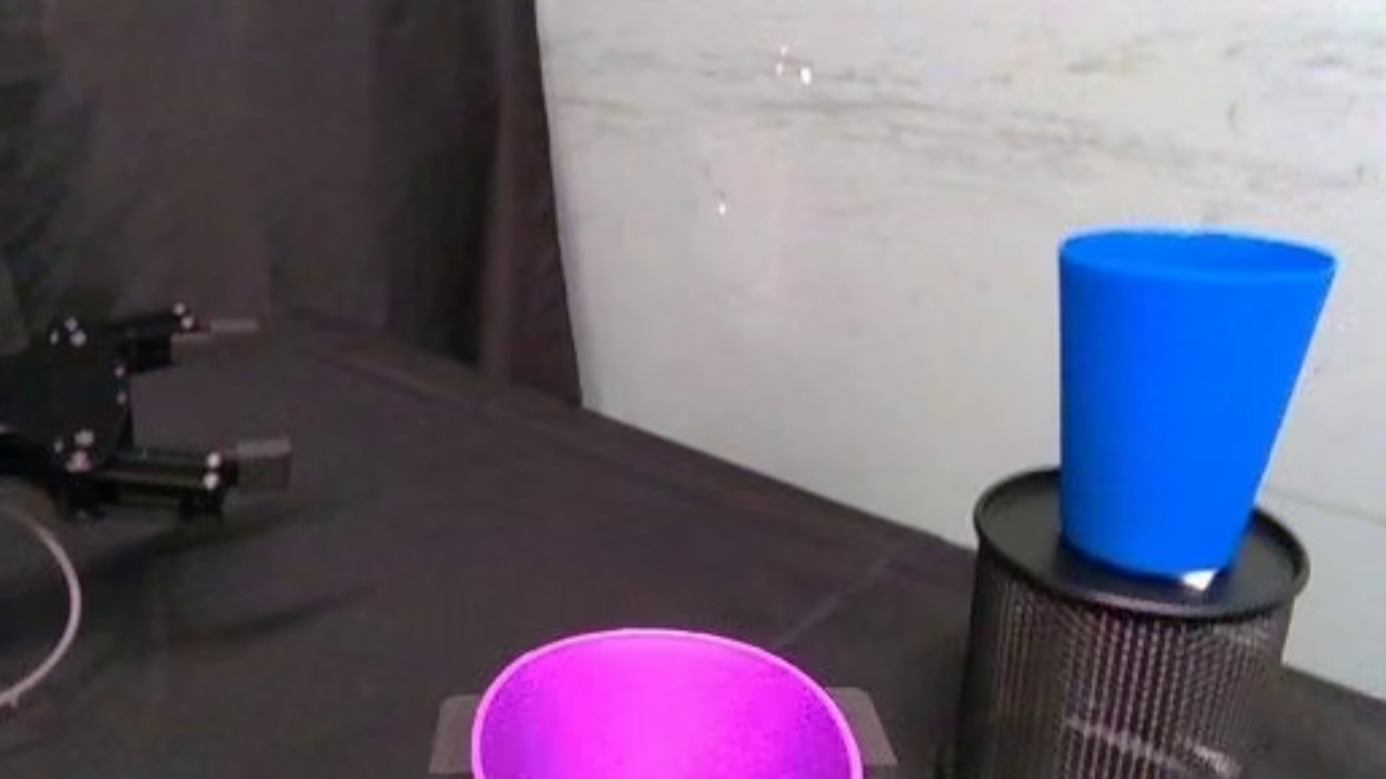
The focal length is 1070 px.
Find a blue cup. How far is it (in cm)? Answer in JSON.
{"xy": [1187, 330], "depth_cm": 24.7}
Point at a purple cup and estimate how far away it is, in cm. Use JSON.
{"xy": [667, 777], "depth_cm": 16.7}
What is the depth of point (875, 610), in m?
0.437
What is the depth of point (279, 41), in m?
0.842
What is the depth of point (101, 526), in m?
0.535
